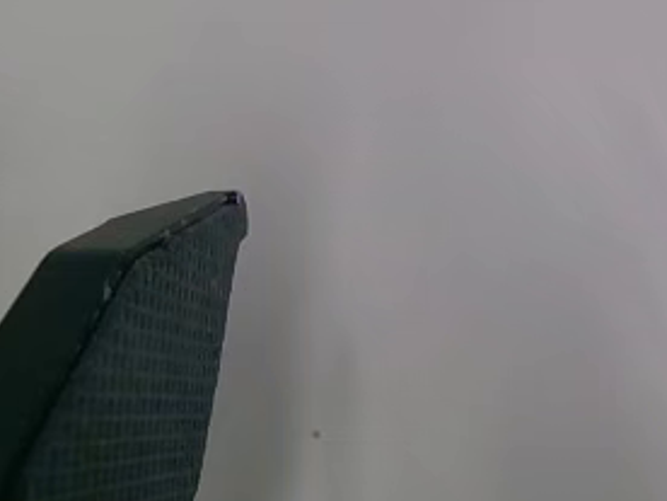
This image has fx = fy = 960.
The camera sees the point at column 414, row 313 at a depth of 17 centimeters.
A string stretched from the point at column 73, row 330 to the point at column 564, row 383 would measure 11 centimeters.
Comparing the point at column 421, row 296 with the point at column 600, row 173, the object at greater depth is the point at column 600, row 173.
